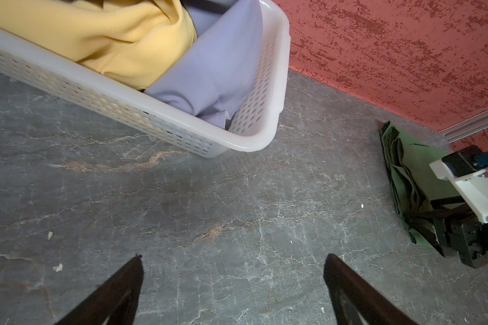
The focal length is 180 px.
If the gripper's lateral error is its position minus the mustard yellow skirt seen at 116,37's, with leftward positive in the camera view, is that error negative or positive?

negative

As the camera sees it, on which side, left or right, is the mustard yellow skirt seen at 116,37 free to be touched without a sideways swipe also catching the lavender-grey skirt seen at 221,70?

left

